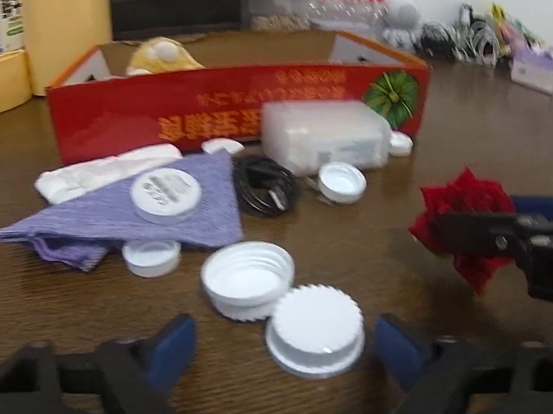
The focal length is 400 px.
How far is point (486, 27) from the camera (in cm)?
76.8
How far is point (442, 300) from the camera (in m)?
0.186
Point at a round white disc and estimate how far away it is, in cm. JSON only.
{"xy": [165, 193], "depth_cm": 21.6}
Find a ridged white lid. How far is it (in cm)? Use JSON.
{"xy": [315, 336], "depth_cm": 14.9}
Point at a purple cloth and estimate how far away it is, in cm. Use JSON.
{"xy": [130, 214], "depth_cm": 21.0}
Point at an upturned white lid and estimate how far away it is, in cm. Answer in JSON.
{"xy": [247, 277], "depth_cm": 17.2}
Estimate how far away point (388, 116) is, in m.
0.338
